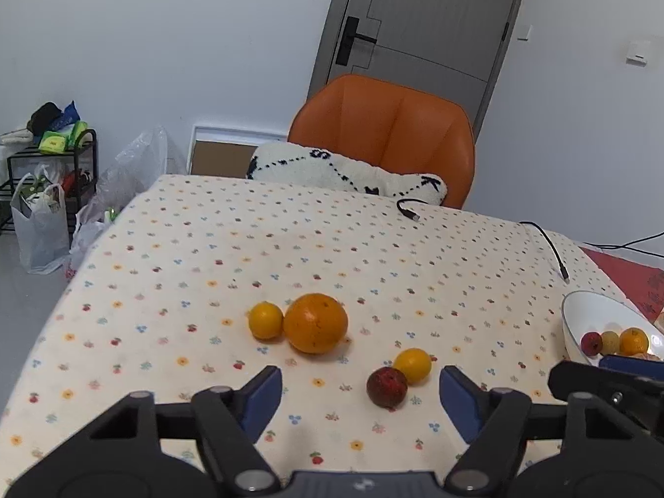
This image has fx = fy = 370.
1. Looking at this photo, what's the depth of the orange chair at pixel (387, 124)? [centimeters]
91.3 centimeters
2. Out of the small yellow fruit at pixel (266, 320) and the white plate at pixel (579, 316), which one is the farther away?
The white plate
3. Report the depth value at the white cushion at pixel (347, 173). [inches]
33.4 inches
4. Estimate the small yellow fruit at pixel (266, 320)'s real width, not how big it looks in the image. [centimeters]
2.4 centimeters
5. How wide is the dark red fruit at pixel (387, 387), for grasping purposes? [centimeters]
2.6 centimeters
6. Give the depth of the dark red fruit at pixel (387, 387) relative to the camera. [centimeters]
22.0 centimeters
